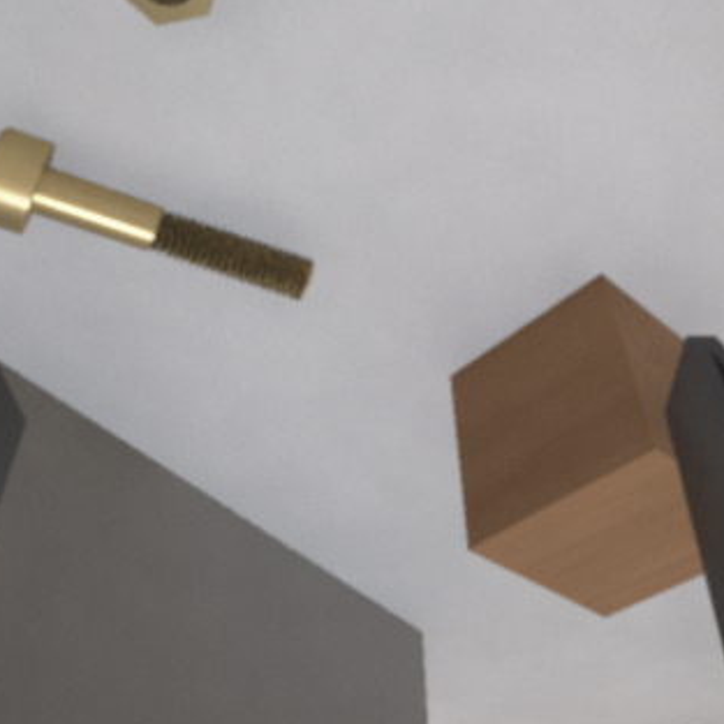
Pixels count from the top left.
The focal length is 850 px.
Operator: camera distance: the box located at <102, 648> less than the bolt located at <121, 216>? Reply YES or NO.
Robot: NO.
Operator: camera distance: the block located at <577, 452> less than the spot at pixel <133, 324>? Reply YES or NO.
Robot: YES.
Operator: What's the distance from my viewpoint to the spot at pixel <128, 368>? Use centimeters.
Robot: 17.6
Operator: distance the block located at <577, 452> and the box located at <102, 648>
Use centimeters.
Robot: 9.5
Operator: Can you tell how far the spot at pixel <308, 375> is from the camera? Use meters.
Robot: 0.178
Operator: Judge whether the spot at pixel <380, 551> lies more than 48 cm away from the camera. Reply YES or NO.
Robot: NO.
